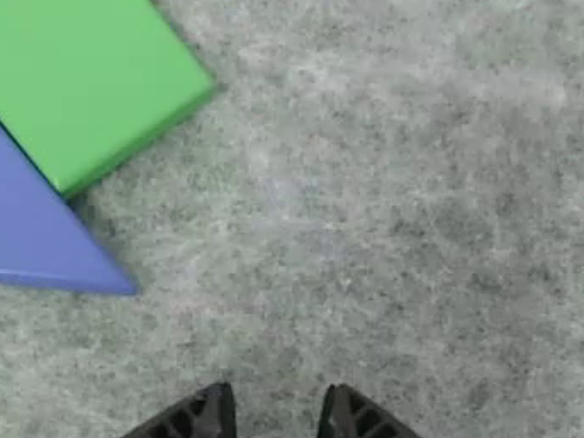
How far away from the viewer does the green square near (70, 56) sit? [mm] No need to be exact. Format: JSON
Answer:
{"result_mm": 140}
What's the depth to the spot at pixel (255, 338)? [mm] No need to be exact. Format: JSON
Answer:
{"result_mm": 147}
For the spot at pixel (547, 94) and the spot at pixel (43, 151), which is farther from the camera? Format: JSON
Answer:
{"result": "spot at pixel (547, 94)"}
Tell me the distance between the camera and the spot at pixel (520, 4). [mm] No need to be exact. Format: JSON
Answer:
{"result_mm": 175}
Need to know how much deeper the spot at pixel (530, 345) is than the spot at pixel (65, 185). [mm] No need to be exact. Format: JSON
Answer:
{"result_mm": 24}
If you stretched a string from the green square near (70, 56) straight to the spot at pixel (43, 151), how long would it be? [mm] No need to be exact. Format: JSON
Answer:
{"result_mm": 18}
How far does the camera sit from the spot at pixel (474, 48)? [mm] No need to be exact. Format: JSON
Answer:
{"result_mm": 170}
